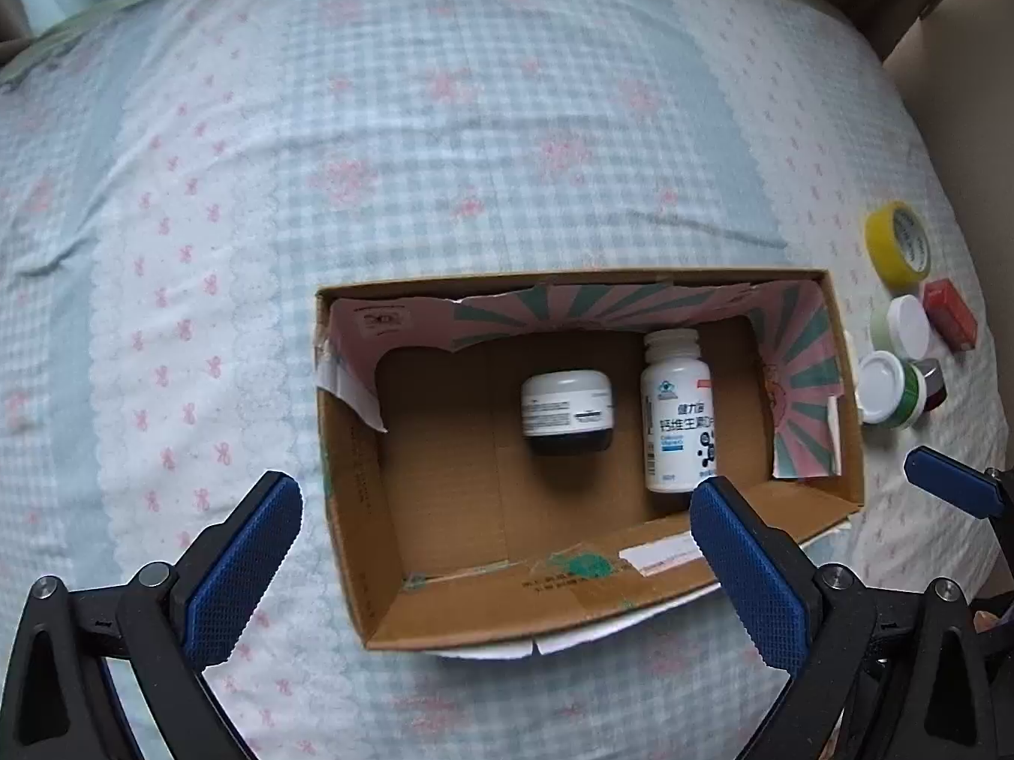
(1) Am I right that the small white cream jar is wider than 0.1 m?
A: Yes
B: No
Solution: B
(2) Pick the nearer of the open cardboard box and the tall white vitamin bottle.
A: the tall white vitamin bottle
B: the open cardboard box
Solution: B
